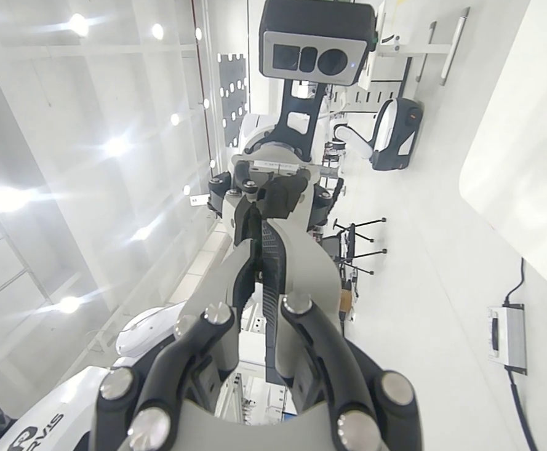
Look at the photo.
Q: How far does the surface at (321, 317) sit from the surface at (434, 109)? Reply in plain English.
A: ~2.99 m
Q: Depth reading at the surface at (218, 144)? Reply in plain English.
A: About 8.45 m.
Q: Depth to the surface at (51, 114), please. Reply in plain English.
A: Close to 4.03 m.
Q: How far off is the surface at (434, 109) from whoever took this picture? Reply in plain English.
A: It's about 2.53 m away.
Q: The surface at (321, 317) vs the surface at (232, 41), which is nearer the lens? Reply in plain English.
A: Going with the surface at (321, 317).
